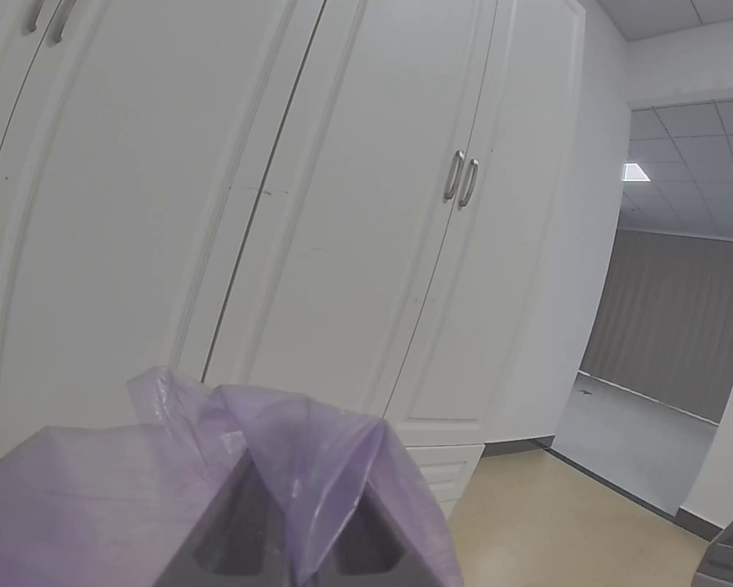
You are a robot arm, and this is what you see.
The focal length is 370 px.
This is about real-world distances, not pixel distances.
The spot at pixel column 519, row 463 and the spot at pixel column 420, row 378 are 66.3 inches apart.
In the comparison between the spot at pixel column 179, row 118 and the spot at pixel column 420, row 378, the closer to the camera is the spot at pixel column 179, row 118.
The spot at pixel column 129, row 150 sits 17.3 inches from the camera.
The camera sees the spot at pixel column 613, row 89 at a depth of 82.9 inches.
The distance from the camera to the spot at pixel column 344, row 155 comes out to 24.4 inches.
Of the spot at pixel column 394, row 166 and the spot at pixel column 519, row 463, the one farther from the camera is the spot at pixel column 519, row 463.
